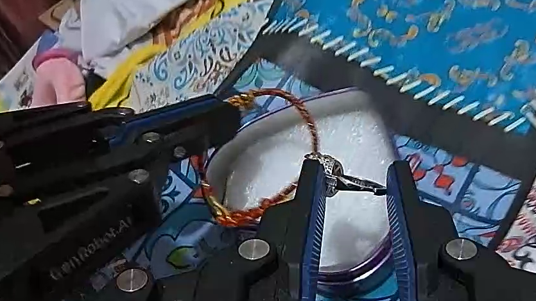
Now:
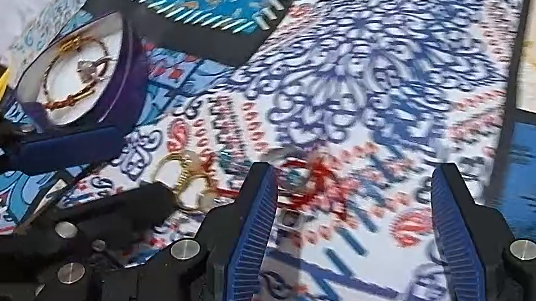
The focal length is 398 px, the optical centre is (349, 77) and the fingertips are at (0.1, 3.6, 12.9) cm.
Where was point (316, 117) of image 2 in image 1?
out of view
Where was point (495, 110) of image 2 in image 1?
out of view
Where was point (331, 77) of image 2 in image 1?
out of view
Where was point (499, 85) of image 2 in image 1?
out of view
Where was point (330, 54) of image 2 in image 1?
out of view
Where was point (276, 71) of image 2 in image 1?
out of view
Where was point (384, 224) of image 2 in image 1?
out of view
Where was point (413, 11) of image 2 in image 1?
out of view
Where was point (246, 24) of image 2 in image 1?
[517, 120]
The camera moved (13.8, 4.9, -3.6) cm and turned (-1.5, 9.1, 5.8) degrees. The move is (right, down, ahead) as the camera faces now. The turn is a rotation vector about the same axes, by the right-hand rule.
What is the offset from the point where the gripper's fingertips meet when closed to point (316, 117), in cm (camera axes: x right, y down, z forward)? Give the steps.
Same point in image 1: out of view, so can't triangulate
Depth: about 16.3 cm
Right of the camera = (x - centre x) * depth / focal length = (316 - 349) * 16.3 / 398 = -1.4 cm
Down from the camera = (y - centre y) * depth / focal length = (117 - 77) * 16.3 / 398 = 1.6 cm
Offset = (right, down, depth) - fingertips = (-1.4, 1.6, 16.3) - (0.1, 3.6, 12.9) = (-1.5, -2.0, 3.4) cm
Would closing now pinch that exact spot? no
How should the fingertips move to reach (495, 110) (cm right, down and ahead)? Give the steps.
Same point in image 1: out of view, so can't triangulate
Depth: about 15.7 cm
Right of the camera: about 6.1 cm
Down from the camera: about 1.4 cm
Offset = (right, down, depth) - fingertips = (6.1, 1.4, 15.7) - (0.1, 3.6, 12.9) = (6.0, -2.2, 2.8) cm
Would closing now pinch that exact spot? no
